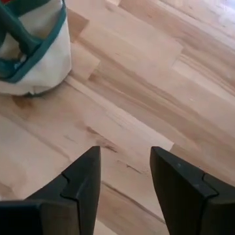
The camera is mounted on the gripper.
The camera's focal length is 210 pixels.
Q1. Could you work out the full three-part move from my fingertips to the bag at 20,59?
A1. left 0.091 meters, up 0.039 meters and forward 0.099 meters

